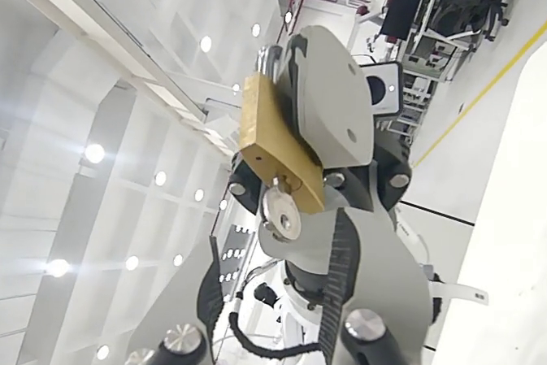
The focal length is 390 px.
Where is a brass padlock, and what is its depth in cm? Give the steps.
Location: (276, 131)
Edge pixels: (243, 95), (310, 213)
Apparent size = √((310 − 243)² + (213 − 95)²) = 136 px
True size ≈ 6.2 cm
Depth = focal length × true size ÷ apparent size = 390 × 6.2 ÷ 136 = 17.8 cm
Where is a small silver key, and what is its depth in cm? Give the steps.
Location: (283, 219)
Edge pixels: (263, 195), (299, 235)
Apparent size = √((299 − 263)² + (235 − 195)²) = 54 px
True size ≈ 2.5 cm
Depth = focal length × true size ÷ apparent size = 390 × 2.5 ÷ 54 = 18.1 cm
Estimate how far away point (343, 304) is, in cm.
10.3
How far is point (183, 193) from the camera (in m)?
6.693
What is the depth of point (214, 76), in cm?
607.4
